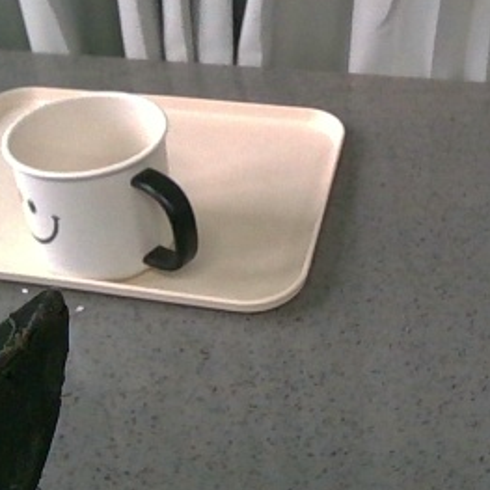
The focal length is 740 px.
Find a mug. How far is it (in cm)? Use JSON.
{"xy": [101, 204], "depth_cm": 41.4}
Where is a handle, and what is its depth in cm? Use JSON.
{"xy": [151, 181], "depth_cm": 41.7}
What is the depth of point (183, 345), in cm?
41.2
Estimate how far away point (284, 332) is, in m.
0.42
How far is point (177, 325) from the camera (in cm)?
42.5
